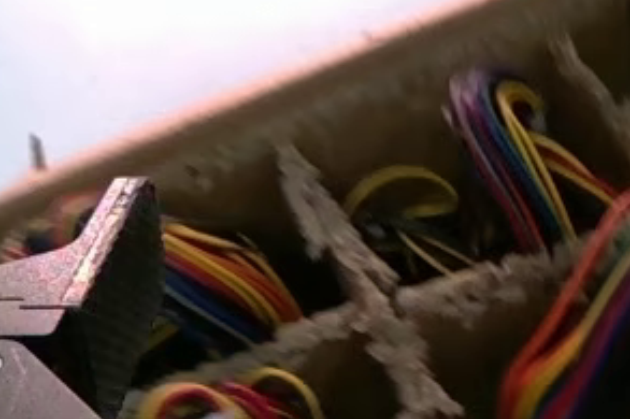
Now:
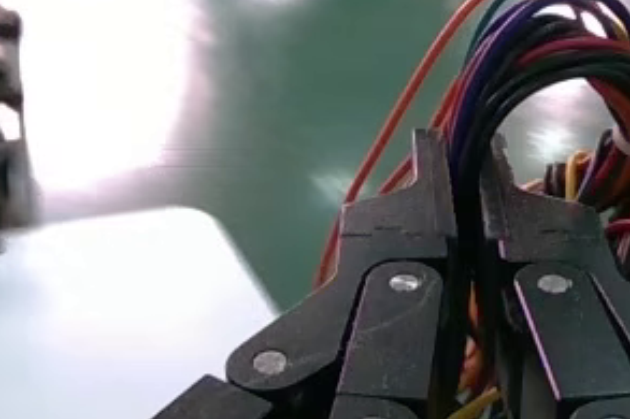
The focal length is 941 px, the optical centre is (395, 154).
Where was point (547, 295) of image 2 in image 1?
on the gripper
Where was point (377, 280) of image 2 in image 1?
on the gripper
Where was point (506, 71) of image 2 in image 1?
moved
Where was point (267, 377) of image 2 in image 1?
on the gripper
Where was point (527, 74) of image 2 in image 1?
moved
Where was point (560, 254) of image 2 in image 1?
on the gripper
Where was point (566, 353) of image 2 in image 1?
on the gripper
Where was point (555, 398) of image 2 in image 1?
on the gripper
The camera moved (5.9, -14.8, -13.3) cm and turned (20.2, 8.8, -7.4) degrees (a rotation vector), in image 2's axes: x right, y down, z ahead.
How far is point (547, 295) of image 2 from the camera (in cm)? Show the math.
Same point in image 1: it moves with the camera, so can't triangulate
Depth: about 11.3 cm
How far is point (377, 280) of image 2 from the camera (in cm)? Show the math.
Same point in image 1: it moves with the camera, so can't triangulate
Depth: about 11.6 cm
